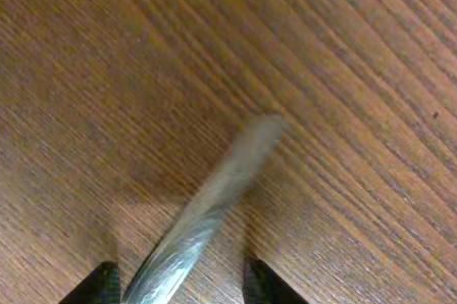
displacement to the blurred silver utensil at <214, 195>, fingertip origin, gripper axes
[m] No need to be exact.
0.01 m to the right; 0.03 m up; 0.00 m back

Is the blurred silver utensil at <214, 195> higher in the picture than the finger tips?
yes

